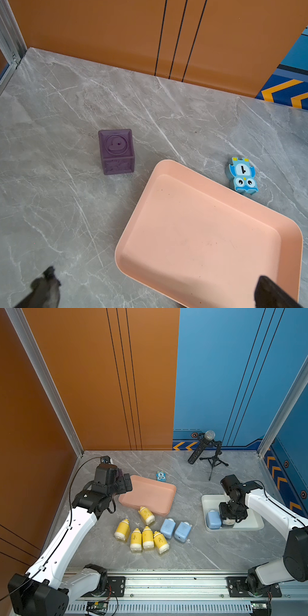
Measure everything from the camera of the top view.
### how far the pink tray seen at (204, 240) from gripper fingers
A. 18.3 centimeters
B. 26.6 centimeters
C. 38.8 centimeters
D. 56.4 centimeters
B. 26.6 centimeters

